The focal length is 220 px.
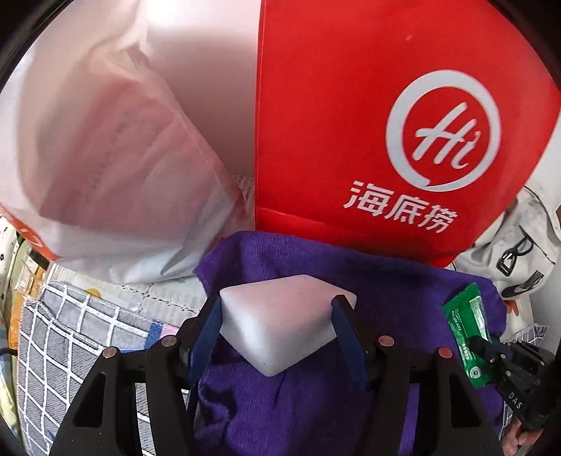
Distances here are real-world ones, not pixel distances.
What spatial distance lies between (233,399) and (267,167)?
16.7 cm

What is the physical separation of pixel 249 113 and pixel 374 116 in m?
0.146

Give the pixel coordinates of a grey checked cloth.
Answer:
(70, 333)

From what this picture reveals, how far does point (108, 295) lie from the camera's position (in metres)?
0.159

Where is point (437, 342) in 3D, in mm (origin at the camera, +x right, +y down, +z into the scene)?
(173, 107, 166)

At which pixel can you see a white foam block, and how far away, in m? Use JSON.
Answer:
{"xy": [280, 326], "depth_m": 0.096}

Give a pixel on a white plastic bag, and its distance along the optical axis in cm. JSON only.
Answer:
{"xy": [105, 158], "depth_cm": 7.1}

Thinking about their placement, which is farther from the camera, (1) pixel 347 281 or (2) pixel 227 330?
(1) pixel 347 281

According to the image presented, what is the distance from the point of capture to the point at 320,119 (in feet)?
0.329

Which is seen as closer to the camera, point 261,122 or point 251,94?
point 261,122

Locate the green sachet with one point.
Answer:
[468,333]

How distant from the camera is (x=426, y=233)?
0.151m

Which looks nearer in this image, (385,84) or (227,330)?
(385,84)

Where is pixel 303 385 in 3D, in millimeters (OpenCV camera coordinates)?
(20, 110, 141)

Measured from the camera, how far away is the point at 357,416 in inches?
5.00

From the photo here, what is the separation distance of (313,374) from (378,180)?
151 mm

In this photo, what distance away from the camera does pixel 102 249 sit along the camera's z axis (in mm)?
102

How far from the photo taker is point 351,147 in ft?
0.359

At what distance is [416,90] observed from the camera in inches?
2.74

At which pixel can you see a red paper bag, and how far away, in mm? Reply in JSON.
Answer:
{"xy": [385, 122], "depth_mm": 91}

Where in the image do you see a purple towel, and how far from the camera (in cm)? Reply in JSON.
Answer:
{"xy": [392, 294], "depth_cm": 19.0}

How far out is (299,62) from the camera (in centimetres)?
7.5

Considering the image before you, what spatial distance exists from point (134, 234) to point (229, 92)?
16.4 cm
